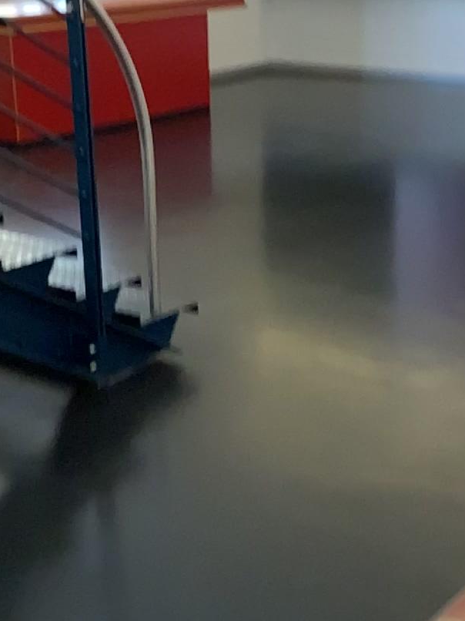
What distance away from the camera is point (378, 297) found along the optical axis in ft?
16.1

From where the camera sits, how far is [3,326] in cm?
389

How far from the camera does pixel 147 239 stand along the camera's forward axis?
4.33 metres

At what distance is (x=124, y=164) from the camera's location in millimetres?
4182

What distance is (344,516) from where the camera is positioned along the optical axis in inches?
128

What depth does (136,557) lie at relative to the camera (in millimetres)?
3086

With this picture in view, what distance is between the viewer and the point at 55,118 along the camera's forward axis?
3653 millimetres

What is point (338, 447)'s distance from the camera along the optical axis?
3.67m

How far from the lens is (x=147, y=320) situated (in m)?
4.20

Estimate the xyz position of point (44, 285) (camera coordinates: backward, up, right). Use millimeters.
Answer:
(-3916, 80, -593)
